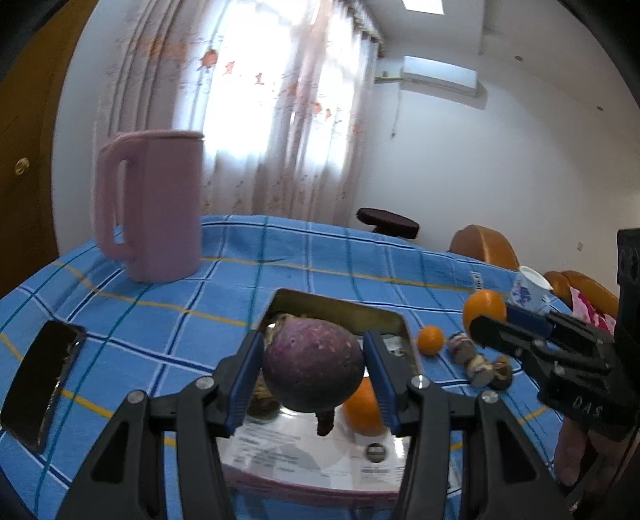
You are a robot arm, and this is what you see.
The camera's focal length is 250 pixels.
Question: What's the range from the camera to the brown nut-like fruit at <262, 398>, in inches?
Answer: 6.3 inches

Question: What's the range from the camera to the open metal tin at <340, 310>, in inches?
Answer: 10.6 inches

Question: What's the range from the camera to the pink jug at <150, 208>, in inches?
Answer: 10.2 inches

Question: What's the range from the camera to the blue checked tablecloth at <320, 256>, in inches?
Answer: 17.0 inches

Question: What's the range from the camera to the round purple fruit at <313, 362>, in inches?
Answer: 3.7 inches

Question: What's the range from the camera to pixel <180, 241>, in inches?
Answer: 12.2 inches

